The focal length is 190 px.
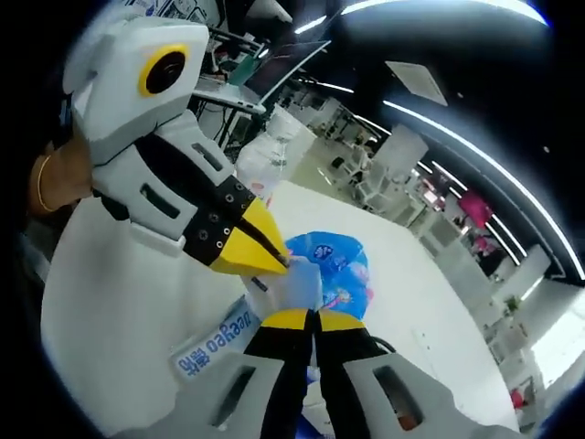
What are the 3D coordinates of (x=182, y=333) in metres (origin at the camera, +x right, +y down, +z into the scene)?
(-0.120, 0.102, 0.129)

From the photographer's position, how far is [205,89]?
317 millimetres

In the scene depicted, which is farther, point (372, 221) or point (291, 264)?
point (372, 221)

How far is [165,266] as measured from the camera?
0.166 meters

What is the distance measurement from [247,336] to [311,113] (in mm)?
2726

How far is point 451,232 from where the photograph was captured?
1.974 meters

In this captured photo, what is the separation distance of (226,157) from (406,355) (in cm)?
38.2

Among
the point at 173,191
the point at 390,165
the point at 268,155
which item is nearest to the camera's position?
the point at 173,191

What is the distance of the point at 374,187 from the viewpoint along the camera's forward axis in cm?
290.3

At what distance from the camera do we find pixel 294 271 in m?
0.122

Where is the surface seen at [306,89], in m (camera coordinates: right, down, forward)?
(-0.119, -3.708, 4.409)

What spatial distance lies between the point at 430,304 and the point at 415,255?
28.3 centimetres

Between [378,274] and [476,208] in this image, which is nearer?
[378,274]

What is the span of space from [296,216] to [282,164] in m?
0.219

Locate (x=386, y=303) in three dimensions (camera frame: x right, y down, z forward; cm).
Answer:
(15.1, 16.0, 34.6)

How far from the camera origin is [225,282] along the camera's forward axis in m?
0.203

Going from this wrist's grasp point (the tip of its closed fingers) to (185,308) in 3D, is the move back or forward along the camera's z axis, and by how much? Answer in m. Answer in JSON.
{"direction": "forward", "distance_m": 0.022}

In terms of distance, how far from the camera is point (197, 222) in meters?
0.085

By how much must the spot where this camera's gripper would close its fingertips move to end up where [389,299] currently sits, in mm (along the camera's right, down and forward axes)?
(155, 104, 236)

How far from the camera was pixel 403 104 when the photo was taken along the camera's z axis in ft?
11.727

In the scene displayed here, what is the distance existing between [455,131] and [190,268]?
468.1cm

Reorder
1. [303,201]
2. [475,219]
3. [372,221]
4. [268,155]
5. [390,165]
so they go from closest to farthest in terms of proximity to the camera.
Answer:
[268,155] < [303,201] < [372,221] < [475,219] < [390,165]

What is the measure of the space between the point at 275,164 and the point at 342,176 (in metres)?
3.690

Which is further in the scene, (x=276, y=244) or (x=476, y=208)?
(x=476, y=208)

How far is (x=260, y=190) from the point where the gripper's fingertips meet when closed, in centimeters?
13.1

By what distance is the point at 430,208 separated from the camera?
3.286m

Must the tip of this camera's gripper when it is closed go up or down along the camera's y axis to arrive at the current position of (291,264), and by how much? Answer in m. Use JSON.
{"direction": "up", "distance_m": 0.029}
